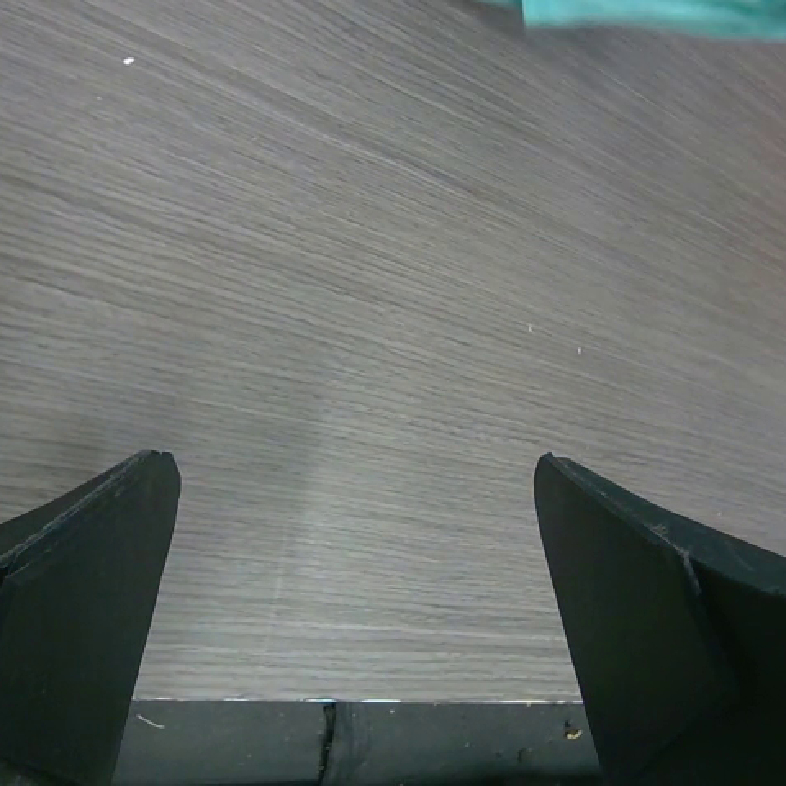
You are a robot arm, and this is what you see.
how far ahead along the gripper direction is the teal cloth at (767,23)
20.1 centimeters
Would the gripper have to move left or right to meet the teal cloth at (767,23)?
right
